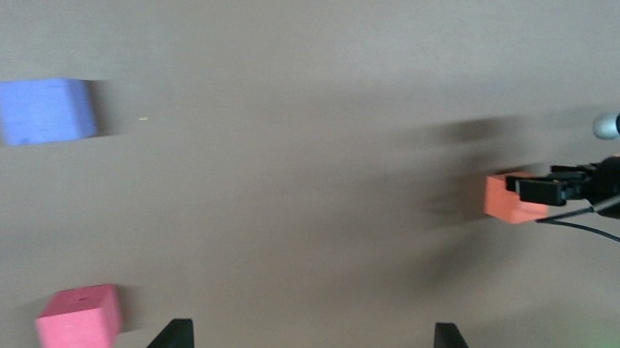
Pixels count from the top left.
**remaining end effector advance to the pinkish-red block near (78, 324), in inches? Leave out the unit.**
10.5

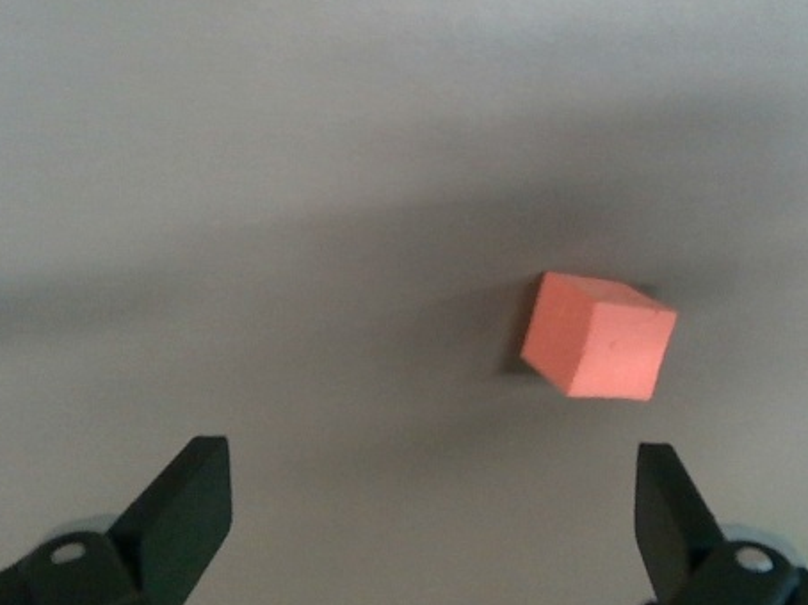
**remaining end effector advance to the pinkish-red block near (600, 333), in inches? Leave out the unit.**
9.1

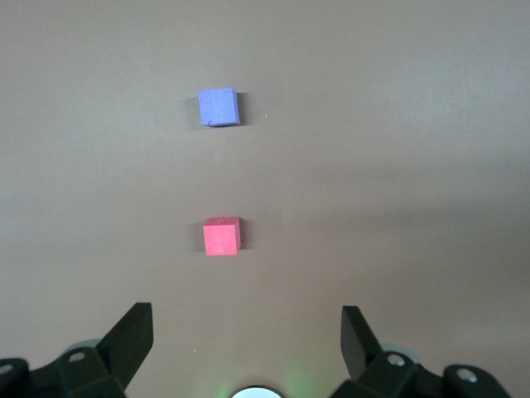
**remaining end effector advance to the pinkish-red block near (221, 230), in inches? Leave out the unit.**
17.1

